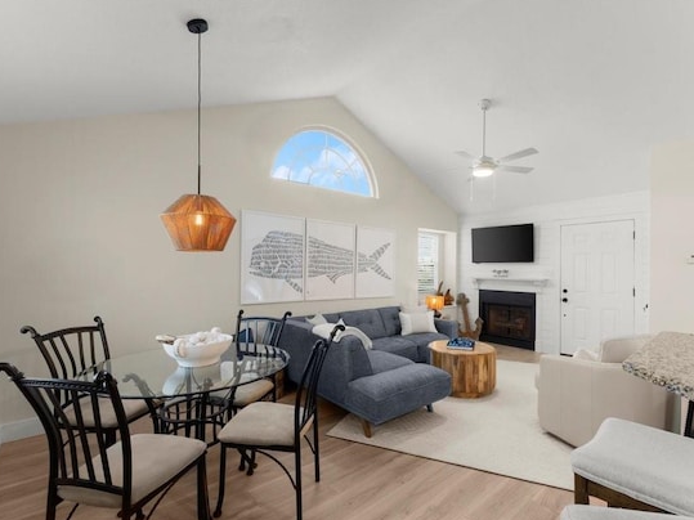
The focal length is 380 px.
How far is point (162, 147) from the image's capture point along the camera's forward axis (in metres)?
3.85

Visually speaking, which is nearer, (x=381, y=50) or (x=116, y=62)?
(x=116, y=62)

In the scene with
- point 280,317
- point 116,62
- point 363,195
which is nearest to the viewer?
point 116,62

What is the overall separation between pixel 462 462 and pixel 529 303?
13.9 ft

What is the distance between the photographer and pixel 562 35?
3.28 meters

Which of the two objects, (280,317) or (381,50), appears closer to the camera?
(381,50)

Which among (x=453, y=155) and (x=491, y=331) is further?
(x=491, y=331)

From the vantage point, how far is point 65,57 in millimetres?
2271

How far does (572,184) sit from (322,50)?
4.02 meters

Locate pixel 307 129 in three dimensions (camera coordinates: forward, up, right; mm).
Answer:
(5102, 1728, -519)

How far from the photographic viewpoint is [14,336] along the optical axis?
3125mm

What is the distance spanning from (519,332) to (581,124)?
3.48 metres

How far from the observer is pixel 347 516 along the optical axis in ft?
6.84

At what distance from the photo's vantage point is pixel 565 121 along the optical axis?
4249 millimetres

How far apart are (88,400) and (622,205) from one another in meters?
6.35

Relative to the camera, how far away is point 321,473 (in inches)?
99.4

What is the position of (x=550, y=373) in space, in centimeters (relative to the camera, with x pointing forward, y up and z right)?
(295, -91, 162)

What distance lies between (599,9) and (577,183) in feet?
9.02

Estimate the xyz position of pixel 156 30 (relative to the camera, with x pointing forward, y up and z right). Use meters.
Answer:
(2.26, 1.32, -1.09)

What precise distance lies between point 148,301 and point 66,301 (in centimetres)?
63

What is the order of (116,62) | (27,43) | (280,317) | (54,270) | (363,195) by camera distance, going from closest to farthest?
(27,43) → (116,62) → (54,270) → (280,317) → (363,195)

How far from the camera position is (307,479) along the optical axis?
2.44 m

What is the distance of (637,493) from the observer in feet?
4.06
